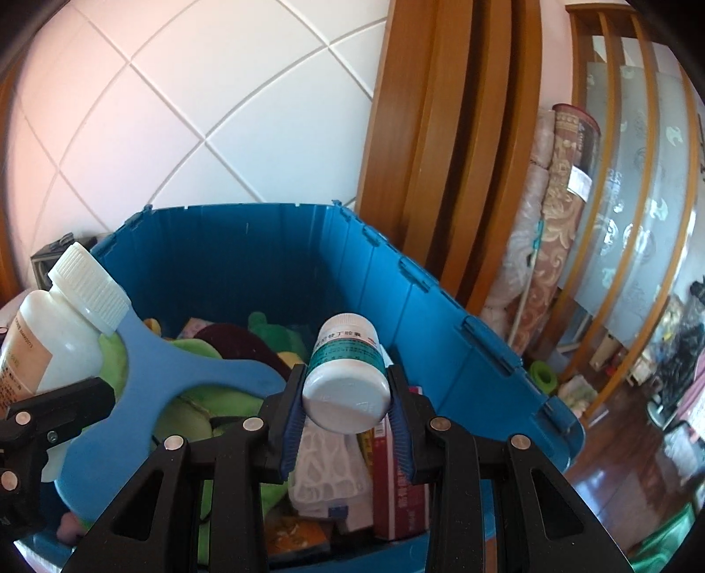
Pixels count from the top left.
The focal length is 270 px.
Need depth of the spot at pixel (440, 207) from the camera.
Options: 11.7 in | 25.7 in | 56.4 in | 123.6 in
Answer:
25.7 in
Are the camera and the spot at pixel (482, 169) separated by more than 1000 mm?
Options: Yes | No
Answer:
No
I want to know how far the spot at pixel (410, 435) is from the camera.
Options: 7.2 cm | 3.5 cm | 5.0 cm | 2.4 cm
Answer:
7.2 cm
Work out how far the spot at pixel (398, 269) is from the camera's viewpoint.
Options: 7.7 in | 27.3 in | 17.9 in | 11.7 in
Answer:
11.7 in
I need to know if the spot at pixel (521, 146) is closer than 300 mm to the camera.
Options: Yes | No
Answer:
No
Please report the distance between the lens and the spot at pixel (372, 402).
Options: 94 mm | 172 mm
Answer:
94 mm
